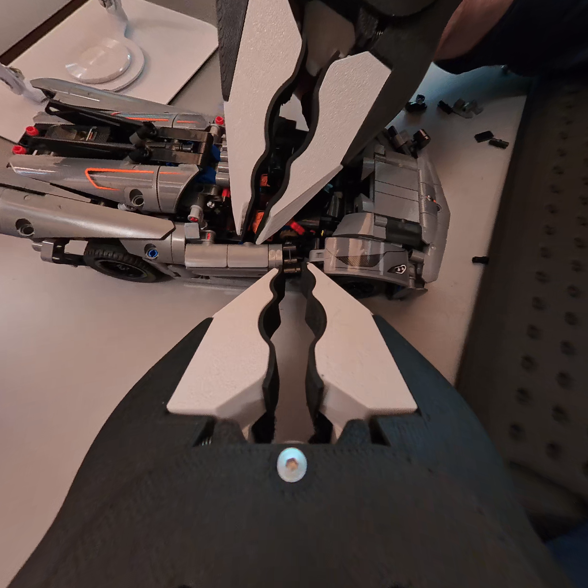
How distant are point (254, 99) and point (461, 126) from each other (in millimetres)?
243

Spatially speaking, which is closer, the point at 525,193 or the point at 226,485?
the point at 226,485

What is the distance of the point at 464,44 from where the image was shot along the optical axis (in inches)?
7.58

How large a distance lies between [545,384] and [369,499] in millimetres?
182

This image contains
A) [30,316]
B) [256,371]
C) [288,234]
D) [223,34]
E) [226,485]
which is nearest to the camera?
[226,485]

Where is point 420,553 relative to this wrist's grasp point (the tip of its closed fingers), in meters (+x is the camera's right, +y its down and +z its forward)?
(0.020, 0.056, -0.113)

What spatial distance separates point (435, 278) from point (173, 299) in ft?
0.60

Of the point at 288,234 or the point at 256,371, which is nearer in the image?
the point at 256,371

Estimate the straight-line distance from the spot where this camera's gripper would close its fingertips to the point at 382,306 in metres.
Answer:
0.08

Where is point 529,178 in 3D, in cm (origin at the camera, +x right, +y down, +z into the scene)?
(19.9, -9.8, 20.9)

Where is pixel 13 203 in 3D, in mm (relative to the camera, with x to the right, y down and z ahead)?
(-147, -48, 130)

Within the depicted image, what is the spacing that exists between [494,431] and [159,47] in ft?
1.48

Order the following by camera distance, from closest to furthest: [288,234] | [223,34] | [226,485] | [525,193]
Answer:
[226,485]
[223,34]
[288,234]
[525,193]

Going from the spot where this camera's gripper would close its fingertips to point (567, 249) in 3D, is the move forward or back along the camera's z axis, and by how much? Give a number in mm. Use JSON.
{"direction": "forward", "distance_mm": 32}

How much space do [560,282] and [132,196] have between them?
288 millimetres

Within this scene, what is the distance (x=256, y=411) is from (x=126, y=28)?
16.55 inches

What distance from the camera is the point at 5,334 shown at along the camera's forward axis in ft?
0.58

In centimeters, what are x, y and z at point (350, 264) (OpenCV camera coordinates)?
(3.3, -1.7, 14.6)

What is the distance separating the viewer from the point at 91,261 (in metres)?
0.16

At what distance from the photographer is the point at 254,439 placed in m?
0.16

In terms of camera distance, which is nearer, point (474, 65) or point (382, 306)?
point (382, 306)

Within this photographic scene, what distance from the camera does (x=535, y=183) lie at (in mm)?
205

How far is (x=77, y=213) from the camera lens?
0.13m

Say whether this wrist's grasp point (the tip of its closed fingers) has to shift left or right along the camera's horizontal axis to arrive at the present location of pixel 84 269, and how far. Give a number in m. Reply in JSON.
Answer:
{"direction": "left", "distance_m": 0.163}

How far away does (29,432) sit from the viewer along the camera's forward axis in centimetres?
15.8

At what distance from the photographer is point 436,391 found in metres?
0.07

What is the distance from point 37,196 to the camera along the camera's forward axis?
132 millimetres
